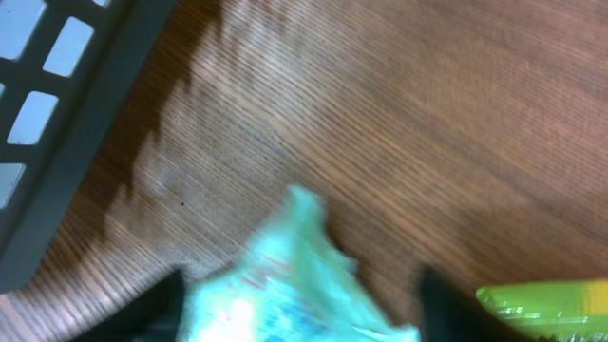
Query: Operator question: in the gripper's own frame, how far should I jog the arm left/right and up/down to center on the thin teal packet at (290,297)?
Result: Aligning the claw with the thin teal packet at (290,297) in the gripper's frame takes 0.006 m to the left and 0.044 m down.
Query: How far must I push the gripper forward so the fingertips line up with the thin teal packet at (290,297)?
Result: The thin teal packet at (290,297) is 0.033 m ahead.
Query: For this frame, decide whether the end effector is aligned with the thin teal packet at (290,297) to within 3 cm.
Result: No
